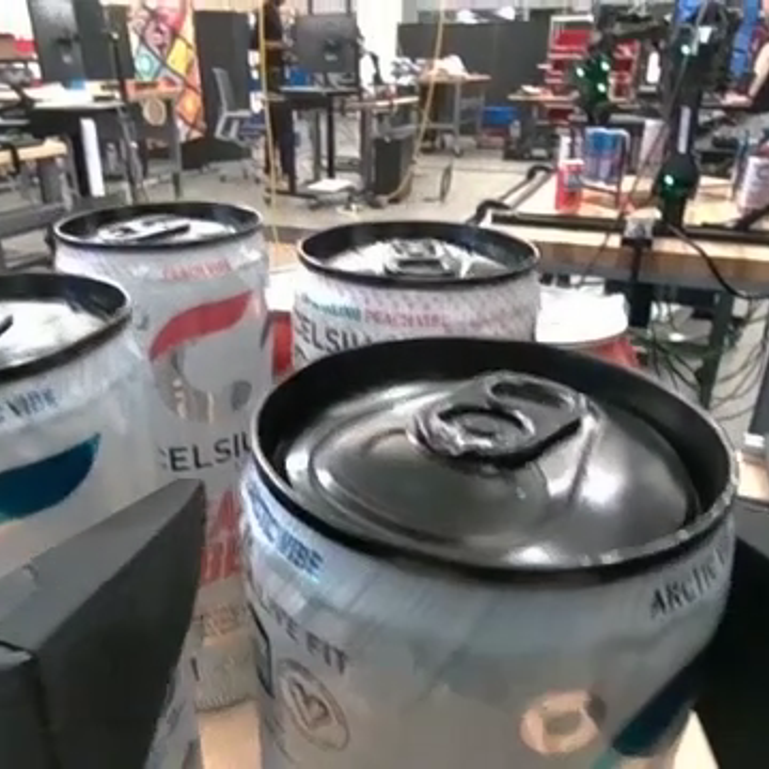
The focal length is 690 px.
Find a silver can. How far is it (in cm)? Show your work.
Position in the image: (488, 535)
Edge pixels: (244, 553), (733, 553)
Span in pixels = 733 − 244 = 489 px
True span ≈ 5.3 cm
Depth = focal length × true span / span in pixels = 690 × 5.3 / 489 = 7.5 cm
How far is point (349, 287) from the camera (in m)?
0.140
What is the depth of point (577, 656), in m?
0.065
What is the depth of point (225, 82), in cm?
530.7
